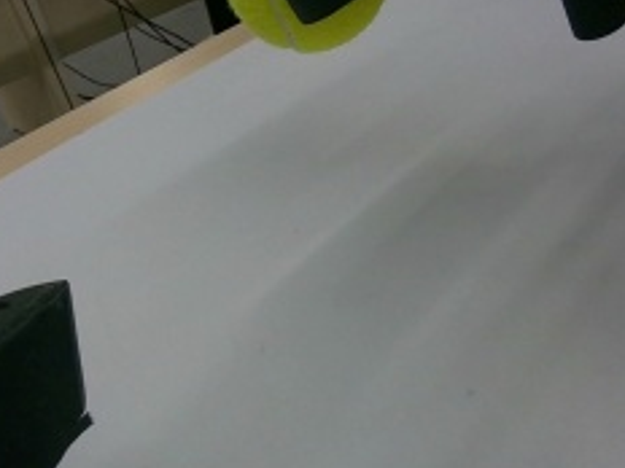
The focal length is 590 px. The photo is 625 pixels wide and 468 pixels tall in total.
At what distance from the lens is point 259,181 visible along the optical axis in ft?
1.191

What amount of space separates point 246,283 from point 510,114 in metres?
0.217

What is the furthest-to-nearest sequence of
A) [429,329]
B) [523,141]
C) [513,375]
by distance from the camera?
[523,141], [429,329], [513,375]

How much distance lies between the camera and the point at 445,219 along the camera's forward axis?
0.310m

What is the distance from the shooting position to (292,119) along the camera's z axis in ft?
1.385

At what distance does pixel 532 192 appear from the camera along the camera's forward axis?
0.319m

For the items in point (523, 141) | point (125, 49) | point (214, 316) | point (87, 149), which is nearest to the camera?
point (214, 316)

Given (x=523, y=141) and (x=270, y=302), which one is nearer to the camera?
(x=270, y=302)

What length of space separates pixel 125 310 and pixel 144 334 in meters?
0.022

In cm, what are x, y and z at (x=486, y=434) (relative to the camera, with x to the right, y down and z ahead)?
(6.3, 7.3, 20.8)

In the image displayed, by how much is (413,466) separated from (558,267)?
124 mm

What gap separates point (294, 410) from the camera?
22.8 cm

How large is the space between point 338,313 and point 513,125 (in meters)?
0.194

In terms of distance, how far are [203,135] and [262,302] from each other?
0.184 meters

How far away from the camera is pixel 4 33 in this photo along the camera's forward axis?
1419 mm

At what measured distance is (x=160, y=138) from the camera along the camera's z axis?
428mm

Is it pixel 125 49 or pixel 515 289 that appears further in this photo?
pixel 125 49

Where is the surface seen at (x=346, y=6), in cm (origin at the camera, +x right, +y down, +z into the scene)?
(1.2, -8.2, 21.4)

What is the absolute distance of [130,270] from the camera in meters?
0.312

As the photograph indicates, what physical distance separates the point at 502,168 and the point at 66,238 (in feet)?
0.853

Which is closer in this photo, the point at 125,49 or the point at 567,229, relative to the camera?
the point at 567,229

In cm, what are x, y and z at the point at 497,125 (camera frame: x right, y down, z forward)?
(12.0, -7.0, 38.0)

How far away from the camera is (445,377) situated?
230 mm
